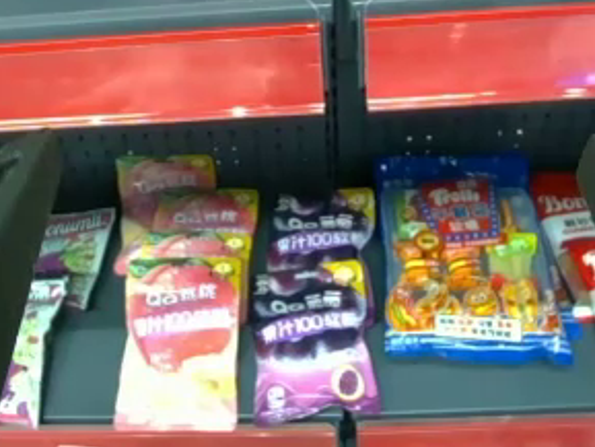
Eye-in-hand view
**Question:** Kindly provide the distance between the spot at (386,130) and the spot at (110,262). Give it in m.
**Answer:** 0.330 m

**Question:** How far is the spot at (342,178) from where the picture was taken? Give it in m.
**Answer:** 0.767 m

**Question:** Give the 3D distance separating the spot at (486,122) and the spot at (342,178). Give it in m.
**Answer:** 0.168 m

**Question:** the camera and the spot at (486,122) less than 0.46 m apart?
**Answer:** no

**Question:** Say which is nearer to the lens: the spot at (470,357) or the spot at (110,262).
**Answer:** the spot at (470,357)

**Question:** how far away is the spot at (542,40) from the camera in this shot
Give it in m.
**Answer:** 0.279 m

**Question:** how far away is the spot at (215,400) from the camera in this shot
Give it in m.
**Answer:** 0.606 m

